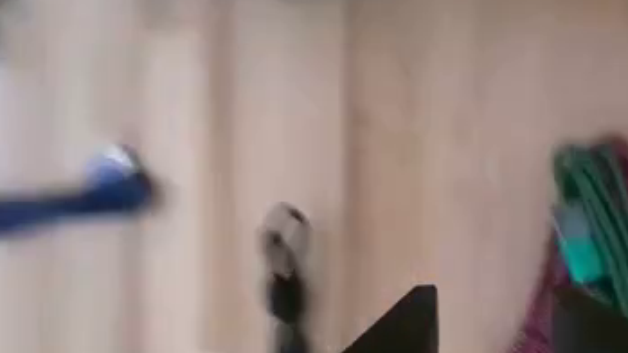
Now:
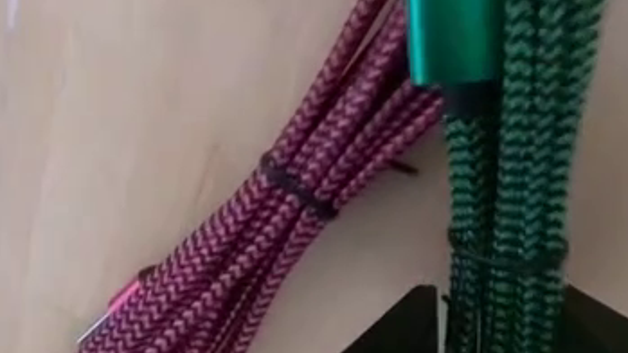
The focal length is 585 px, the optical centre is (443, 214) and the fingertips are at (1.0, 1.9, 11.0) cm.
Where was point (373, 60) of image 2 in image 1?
[556, 276]
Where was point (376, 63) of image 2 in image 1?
[558, 277]
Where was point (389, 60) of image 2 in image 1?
[562, 281]
